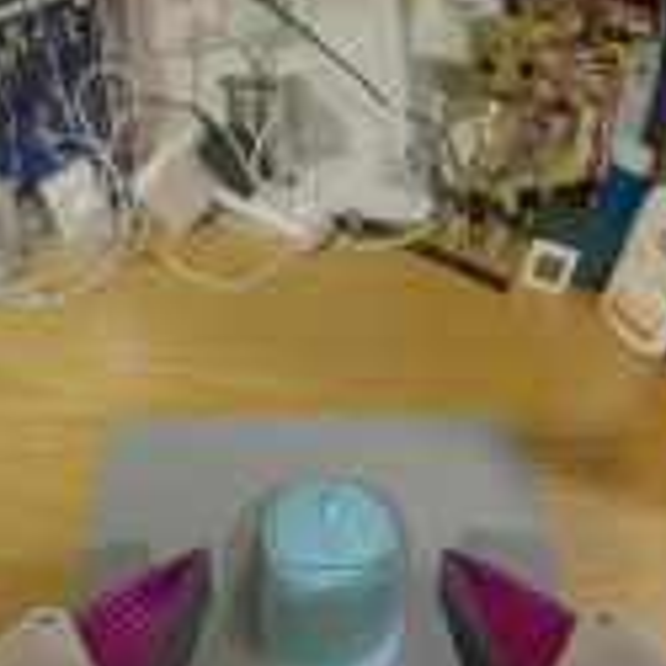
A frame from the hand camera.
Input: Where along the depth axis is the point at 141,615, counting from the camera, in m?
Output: ~0.100 m
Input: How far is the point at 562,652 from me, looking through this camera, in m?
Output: ~0.078 m
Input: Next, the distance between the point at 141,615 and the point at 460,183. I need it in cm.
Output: ~42.9 cm
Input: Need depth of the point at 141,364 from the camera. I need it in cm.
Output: ~31.4 cm
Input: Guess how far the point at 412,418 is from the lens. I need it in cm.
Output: ~29.0 cm
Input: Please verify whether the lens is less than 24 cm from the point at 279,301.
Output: no
